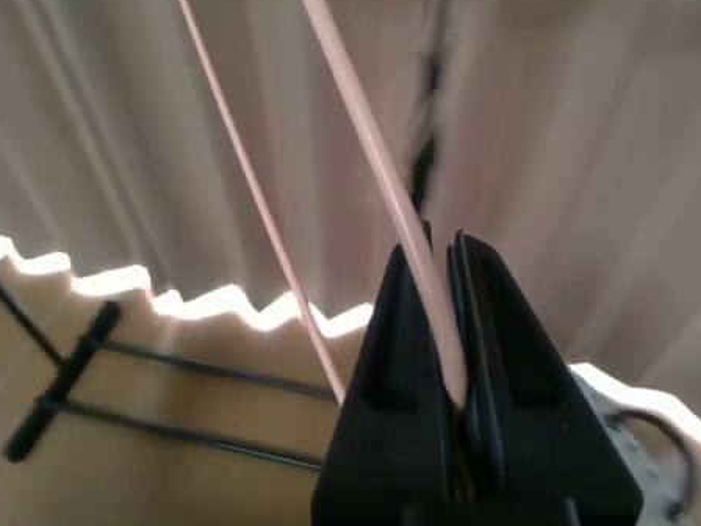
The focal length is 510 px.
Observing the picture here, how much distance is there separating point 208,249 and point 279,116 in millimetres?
459

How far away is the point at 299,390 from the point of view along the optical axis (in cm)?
119.0

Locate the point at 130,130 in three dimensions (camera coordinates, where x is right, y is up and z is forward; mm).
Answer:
(-387, 236, 958)

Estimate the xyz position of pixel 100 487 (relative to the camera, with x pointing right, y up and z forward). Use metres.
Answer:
(-0.499, -0.456, 1.074)

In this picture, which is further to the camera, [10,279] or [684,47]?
[10,279]

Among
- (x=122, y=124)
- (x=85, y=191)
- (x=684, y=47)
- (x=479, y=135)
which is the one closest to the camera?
(x=684, y=47)

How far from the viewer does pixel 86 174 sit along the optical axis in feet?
3.773

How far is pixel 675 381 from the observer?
1.103 metres

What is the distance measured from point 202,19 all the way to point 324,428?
0.826m

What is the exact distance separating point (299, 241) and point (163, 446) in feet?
1.734

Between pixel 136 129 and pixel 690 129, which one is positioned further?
pixel 136 129

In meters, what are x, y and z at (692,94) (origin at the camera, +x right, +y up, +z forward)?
(0.455, 0.224, 0.626)

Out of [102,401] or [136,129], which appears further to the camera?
[102,401]

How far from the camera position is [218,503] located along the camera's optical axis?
104.5 cm

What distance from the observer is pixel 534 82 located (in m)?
0.682

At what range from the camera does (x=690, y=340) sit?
98.6 centimetres

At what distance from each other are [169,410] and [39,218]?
56.5 centimetres

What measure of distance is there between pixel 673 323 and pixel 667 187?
371mm

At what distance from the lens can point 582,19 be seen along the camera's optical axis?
1.940 feet

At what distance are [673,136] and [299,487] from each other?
3.079 ft

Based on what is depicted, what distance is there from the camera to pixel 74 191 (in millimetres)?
1184

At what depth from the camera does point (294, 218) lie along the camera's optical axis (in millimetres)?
1018

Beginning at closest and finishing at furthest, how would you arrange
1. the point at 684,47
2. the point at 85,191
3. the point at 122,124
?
the point at 684,47 < the point at 122,124 < the point at 85,191
